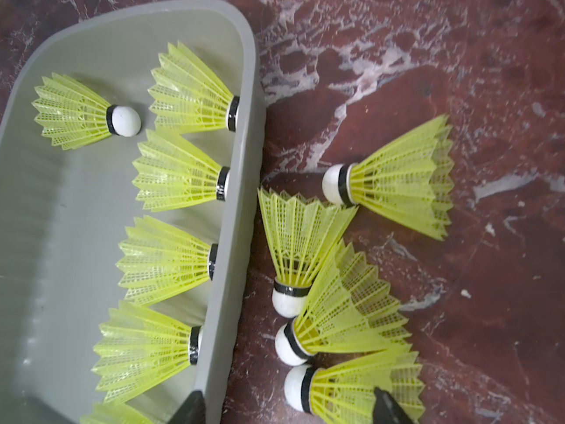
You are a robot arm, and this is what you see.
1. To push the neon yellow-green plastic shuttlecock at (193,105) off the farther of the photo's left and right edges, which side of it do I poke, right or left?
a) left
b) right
a
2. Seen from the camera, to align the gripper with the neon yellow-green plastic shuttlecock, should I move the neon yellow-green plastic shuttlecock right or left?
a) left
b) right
b
